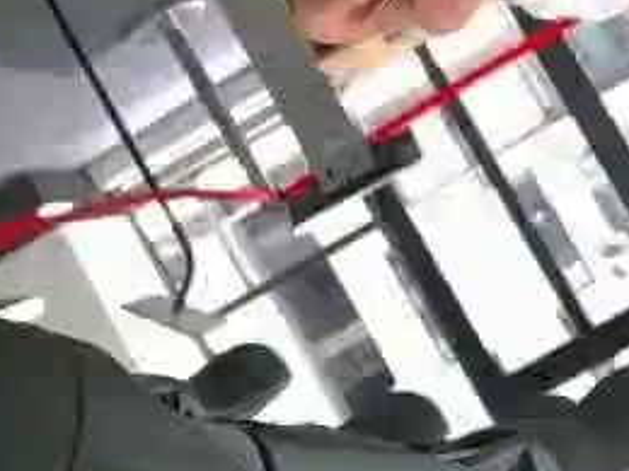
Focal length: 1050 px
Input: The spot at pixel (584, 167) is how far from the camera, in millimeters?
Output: About 4860mm from the camera.
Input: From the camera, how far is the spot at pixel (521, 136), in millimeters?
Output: Maybe 4912mm.
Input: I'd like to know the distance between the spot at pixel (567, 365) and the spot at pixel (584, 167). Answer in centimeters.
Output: Looks like 94.3cm.
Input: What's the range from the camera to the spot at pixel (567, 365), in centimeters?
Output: Looks like 495.7cm.
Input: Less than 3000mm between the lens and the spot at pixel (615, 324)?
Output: No.
